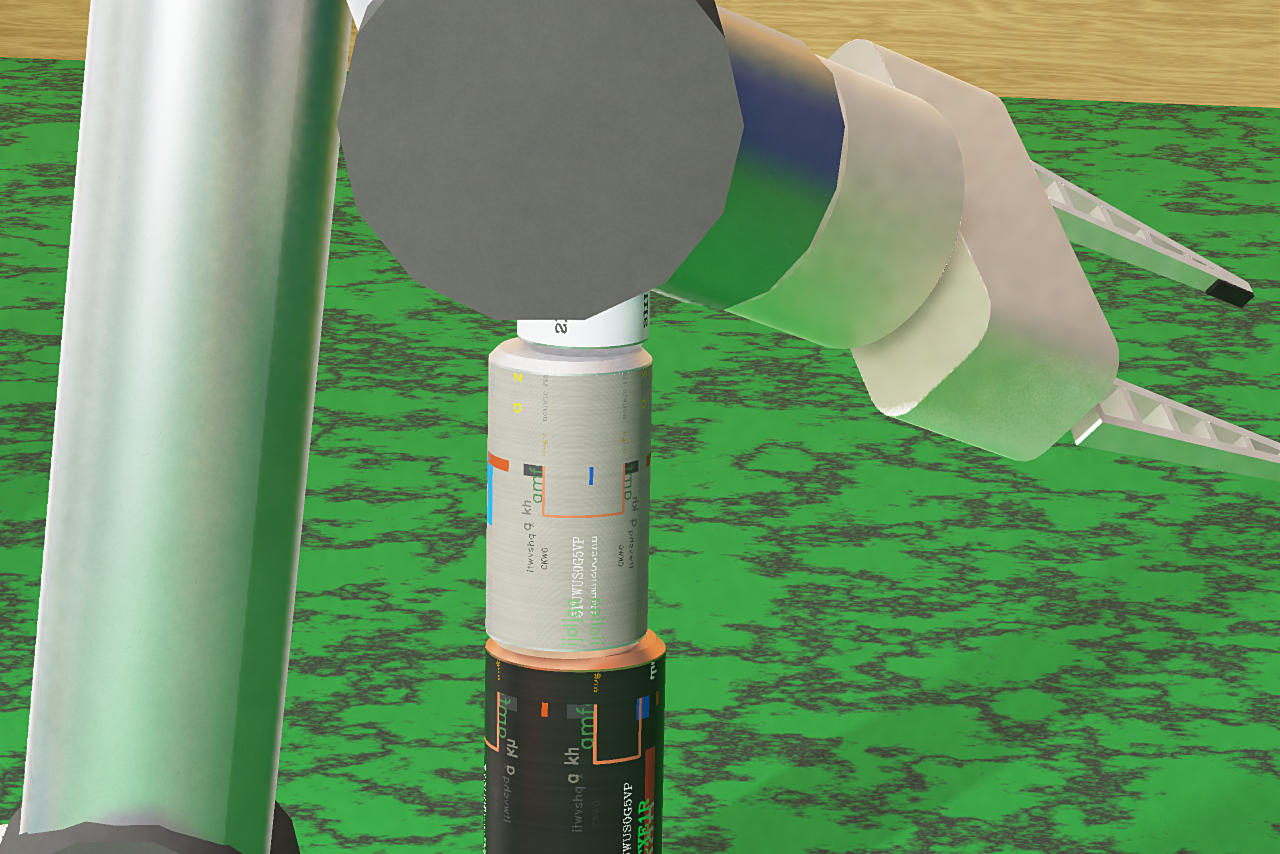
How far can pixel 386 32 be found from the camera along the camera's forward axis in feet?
3.38

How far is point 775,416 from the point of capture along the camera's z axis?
290.0 centimetres

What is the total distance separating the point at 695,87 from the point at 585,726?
753mm

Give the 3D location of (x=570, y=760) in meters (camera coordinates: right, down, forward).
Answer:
(-0.028, 0.135, 1.762)

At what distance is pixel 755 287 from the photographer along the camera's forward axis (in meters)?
1.11

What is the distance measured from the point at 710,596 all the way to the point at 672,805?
1.287 ft

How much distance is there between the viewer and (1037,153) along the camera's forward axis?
4052 millimetres

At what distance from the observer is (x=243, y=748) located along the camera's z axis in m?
1.27

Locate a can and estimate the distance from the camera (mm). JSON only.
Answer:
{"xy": [568, 501], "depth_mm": 1736}

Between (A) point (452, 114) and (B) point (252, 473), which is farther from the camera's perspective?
(B) point (252, 473)

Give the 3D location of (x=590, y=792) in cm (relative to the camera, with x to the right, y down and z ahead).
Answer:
(-2.0, 14.8, 176.5)

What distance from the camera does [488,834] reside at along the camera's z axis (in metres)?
1.79

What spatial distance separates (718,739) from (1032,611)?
1.036 ft

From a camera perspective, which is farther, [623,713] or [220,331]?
[623,713]

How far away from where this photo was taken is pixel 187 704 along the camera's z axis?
1254 mm

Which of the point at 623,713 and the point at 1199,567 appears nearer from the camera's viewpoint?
the point at 623,713

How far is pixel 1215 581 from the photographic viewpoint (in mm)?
2487

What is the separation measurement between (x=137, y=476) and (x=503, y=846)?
0.57 metres
